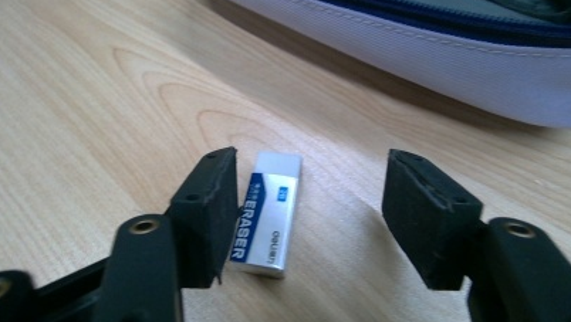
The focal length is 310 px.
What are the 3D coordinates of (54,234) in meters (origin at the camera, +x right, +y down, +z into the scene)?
(-0.087, 0.028, 0.115)

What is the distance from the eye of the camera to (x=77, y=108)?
0.150m

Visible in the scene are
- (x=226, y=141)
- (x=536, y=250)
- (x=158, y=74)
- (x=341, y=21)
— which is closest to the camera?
(x=536, y=250)

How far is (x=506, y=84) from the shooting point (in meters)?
0.102

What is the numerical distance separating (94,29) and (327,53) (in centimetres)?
14.1

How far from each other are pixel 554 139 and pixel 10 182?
0.226m

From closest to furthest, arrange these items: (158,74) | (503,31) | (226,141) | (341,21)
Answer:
(503,31)
(341,21)
(226,141)
(158,74)

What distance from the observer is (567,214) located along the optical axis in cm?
10.9

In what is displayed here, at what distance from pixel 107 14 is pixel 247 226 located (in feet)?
0.579

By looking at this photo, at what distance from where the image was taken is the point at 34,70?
168mm

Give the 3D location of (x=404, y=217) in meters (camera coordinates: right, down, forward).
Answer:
(0.032, 0.015, 0.082)

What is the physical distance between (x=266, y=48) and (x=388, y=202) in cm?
10.9

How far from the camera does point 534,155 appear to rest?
12.2cm

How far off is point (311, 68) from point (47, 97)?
13.5cm

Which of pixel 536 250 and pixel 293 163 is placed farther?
pixel 293 163

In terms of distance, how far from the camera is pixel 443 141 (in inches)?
5.04

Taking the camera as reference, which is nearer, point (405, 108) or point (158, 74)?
point (405, 108)

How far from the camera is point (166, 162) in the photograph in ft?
0.427

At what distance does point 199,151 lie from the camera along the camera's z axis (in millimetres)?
132

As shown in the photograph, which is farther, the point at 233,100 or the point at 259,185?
the point at 233,100

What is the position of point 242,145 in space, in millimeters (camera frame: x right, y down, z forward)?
(-18, -7, 132)

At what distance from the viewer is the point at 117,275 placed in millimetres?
53

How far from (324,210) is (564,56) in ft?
0.288
